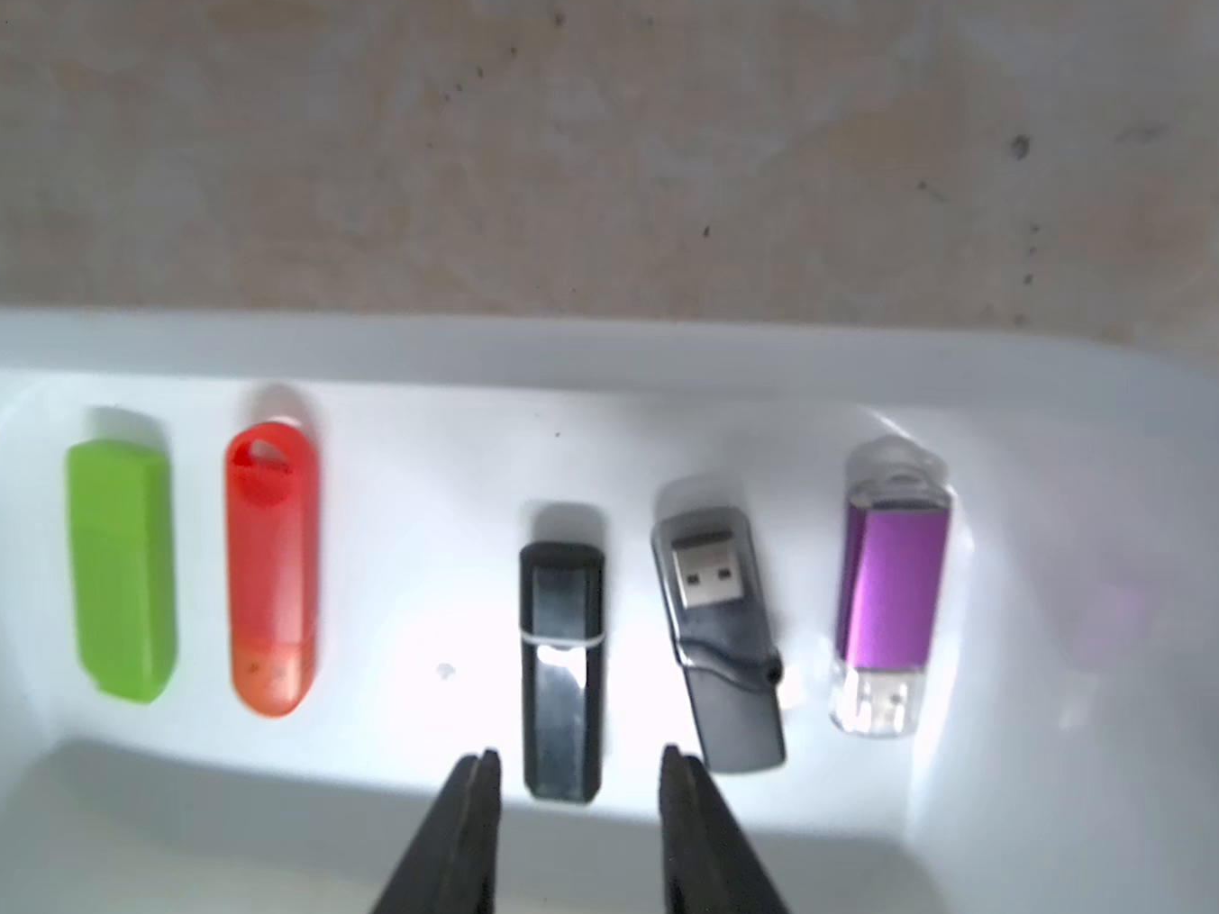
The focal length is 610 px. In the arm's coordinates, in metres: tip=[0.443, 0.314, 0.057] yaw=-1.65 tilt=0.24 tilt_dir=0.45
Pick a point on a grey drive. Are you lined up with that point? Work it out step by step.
Grey drive: at (724, 647)
Spot straight below the gripper: (575, 660)
Offset right in the image ≈ 0.030 m
Offset up in the image ≈ 0.005 m
Image right, in the arm's axes = (cos(yaw), sin(yaw)) = (cos(-1.65), sin(-1.65)) = (-0.079, -0.997)
Image up, in the arm's axes = (-sin(yaw), cos(yaw)) = (0.997, -0.079)
Move = offset right × image right + offset up × image up = 0.030 × (-0.079, -0.997) + 0.005 × (0.997, -0.079) = (0.003, -0.030) m
Goal = tip + move = (0.443, 0.314) + (0.003, -0.030) = (0.446, 0.284) m
Length of the move = √(0.003² + (-0.030)²) = 0.030 m
Lined up (within 0.02 m)? 0.030 ≥ 0.02, so no
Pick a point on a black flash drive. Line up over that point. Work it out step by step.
Black flash drive: at (561, 665)
Spot straight below the gripper: (575, 660)
Offset right in the image ≈ -0.003 m
Offset up in the image ≈ -0.002 m
Image right, in the arm's axes = (cos(yaw), sin(yaw)) = (cos(-1.65), sin(-1.65)) = (-0.079, -0.997)
Image up, in the arm's axes = (-sin(yaw), cos(yaw)) = (0.997, -0.079)
Move = offset right × image right + offset up × image up = -0.003 × (-0.079, -0.997) + (-0.002) × (0.997, -0.079) = (-0.002, 0.003) m
Goal = tip + move = (0.443, 0.314) + (-0.002, 0.003) = (0.441, 0.317) m
Length of the move = √((-0.002)² + 0.003²) = 0.004 m
Lined up to begin with (within 0.02 m)? 0.004 < 0.02, so yes
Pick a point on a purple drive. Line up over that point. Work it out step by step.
Purple drive: at (893, 592)
Spot straight below the gripper: (575, 660)
Offset right in the image ≈ 0.061 m
Offset up in the image ≈ 0.019 m
Image right, in the arm's axes = (cos(yaw), sin(yaw)) = (cos(-1.65), sin(-1.65)) = (-0.079, -0.997)
Image up, in the arm's axes = (-sin(yaw), cos(yaw)) = (0.997, -0.079)
Move = offset right × image right + offset up × image up = 0.061 × (-0.079, -0.997) + 0.019 × (0.997, -0.079) = (0.014, -0.062) m
Goal = tip + move = (0.443, 0.314) + (0.014, -0.062) = (0.457, 0.252) m
Length of the move = √(0.014² + (-0.062)²) = 0.064 m
Lined up to begin with (within 0.02 m)? 0.064 ≥ 0.02, so no
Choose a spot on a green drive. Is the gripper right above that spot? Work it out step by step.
Green drive: at (122, 564)
Spot straight below the gripper: (575, 660)
Offset right in the image ≈ -0.101 m
Offset up in the image ≈ 0.016 m
Image right, in the arm's axes = (cos(yaw), sin(yaw)) = (cos(-1.65), sin(-1.65)) = (-0.079, -0.997)
Image up, in the arm's axes = (-sin(yaw), cos(yaw)) = (0.997, -0.079)
Move = offset right × image right + offset up × image up = -0.101 × (-0.079, -0.997) + 0.016 × (0.997, -0.079) = (0.024, 0.099) m
Goal = tip + move = (0.443, 0.314) + (0.024, 0.099) = (0.467, 0.413) m
Length of the move = √(0.024² + 0.099²) = 0.102 m
Lined up (within 0.02 m)? 0.102 ≥ 0.02, so no
